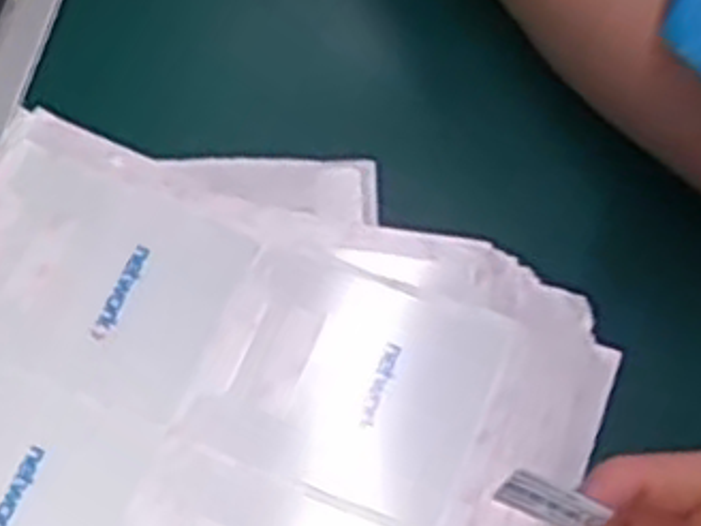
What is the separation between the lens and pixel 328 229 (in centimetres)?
42.9

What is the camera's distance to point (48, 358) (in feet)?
1.290

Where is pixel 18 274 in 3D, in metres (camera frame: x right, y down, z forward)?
(-0.111, 0.004, 0.407)

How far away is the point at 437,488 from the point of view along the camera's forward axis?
1.255 feet

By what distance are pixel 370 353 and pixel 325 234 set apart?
0.158ft

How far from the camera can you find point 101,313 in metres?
0.403

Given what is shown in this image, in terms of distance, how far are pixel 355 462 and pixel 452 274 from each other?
0.247ft

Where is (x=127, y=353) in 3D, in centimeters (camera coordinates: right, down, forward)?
(-7.3, 3.0, 39.8)

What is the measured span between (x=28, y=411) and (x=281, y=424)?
3.17 inches

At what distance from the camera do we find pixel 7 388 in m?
0.386

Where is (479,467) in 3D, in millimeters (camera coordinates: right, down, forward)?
(40, 64, 389)

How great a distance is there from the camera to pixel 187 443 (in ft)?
1.265

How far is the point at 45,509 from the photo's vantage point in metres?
0.370

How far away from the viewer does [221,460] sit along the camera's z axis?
38.3 centimetres

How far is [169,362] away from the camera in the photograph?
0.400 m
